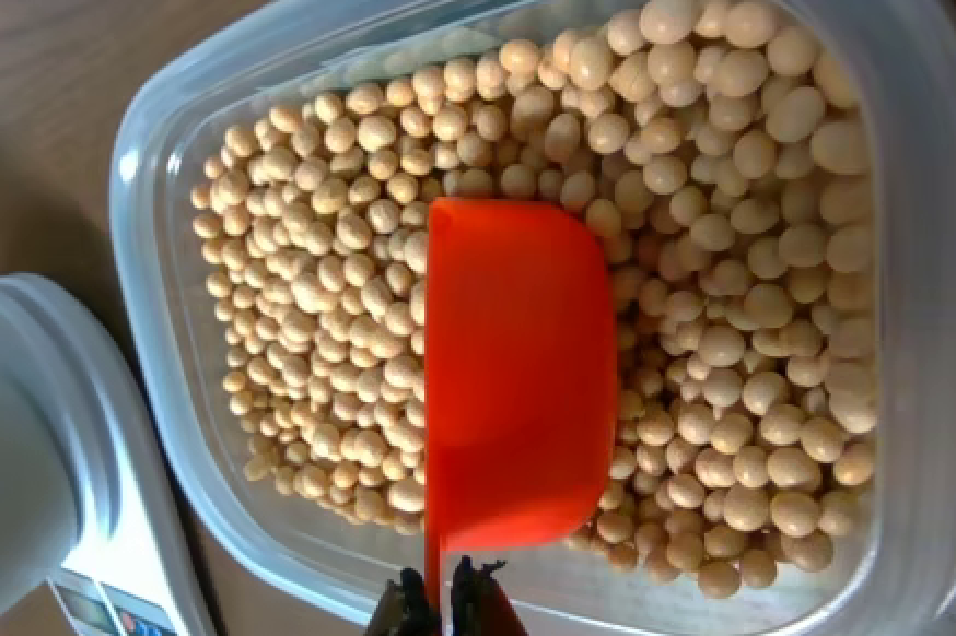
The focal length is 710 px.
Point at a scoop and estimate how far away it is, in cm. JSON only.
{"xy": [519, 300], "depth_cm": 10.7}
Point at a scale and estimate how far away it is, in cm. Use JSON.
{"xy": [27, 339], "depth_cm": 29.9}
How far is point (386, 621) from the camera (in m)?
0.084
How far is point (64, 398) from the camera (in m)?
0.296
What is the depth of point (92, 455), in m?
0.303
